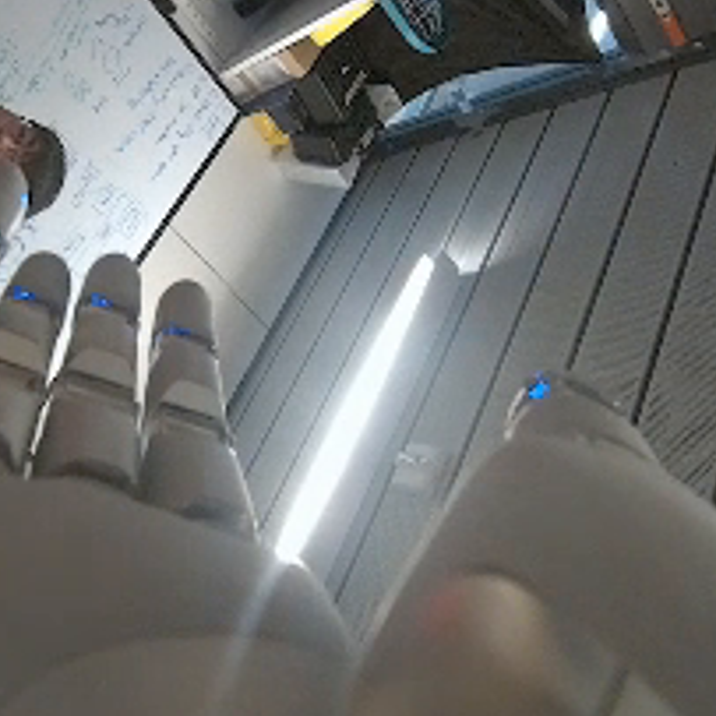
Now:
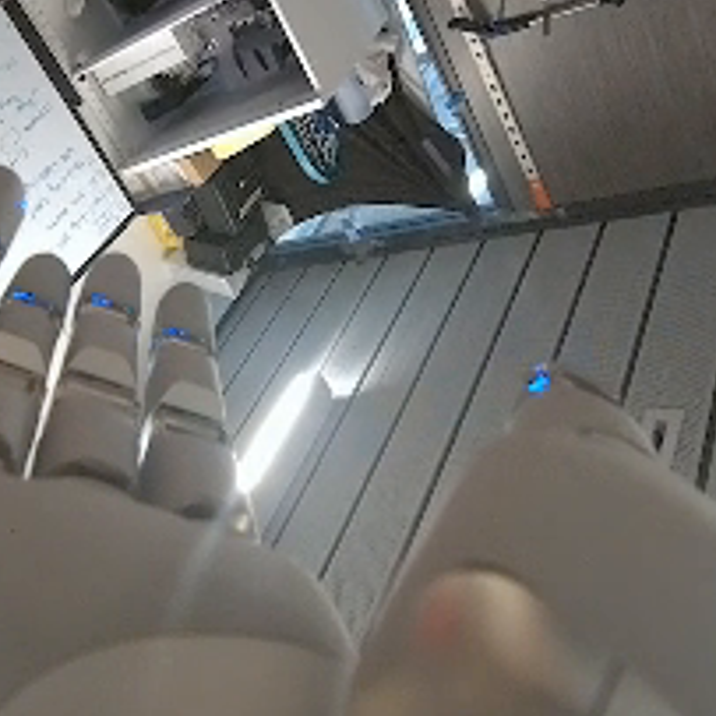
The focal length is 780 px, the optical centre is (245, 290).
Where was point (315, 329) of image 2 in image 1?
[434, 210]
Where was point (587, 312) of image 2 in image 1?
out of view
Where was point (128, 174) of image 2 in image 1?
[229, 76]
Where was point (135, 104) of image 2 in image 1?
[228, 2]
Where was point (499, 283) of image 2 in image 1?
[631, 134]
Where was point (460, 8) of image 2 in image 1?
out of view
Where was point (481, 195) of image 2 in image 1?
[605, 41]
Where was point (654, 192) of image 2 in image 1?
out of view
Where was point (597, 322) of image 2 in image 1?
out of view
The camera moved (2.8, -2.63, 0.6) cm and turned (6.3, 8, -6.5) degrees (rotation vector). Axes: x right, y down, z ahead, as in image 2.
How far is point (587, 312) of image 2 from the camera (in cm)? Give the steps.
In image 1: out of view, so can't triangulate
Depth by eye ≈ 174.5 cm
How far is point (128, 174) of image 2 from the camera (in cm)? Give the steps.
In image 1: (229, 76)
Lens distortion: small, but non-square pixels can throw off triangulation
Depth by eye ≈ 202.9 cm
